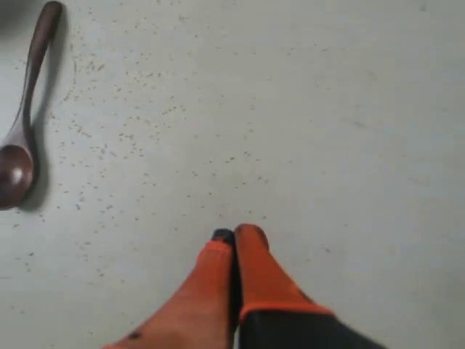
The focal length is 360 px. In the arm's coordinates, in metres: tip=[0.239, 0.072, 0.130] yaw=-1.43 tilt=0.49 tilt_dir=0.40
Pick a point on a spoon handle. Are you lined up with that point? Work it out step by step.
Spoon handle: at (47, 22)
Spot straight below the gripper: (255, 228)
Gap right in the image ≈ -0.177 m
Gap up in the image ≈ 0.165 m
Image right, in the arm's axes = (cos(yaw), sin(yaw)) = (cos(-1.43), sin(-1.43)) = (0.140, -0.990)
Image up, in the arm's axes = (-sin(yaw), cos(yaw)) = (0.990, 0.140)
Move = gap right × image right + gap up × image up = -0.177 × (0.140, -0.990) + 0.165 × (0.990, 0.140) = (0.139, 0.198) m
Target = tip + move = (0.239, 0.072) + (0.139, 0.198) = (0.378, 0.270) m
Length of the move = √(0.139² + 0.198²) = 0.242 m
Lined up (within 0.02 m)? 0.242 ≥ 0.02, so no
